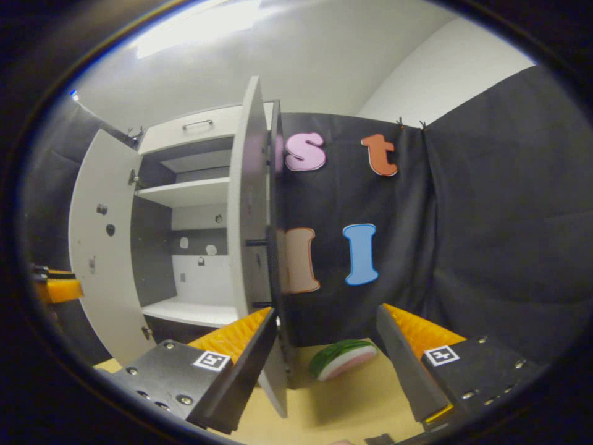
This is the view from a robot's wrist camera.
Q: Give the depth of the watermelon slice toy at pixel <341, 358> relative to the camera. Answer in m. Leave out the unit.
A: 0.544
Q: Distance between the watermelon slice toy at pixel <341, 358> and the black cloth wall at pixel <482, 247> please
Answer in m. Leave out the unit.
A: 0.787
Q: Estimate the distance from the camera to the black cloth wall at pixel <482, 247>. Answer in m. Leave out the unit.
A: 0.564
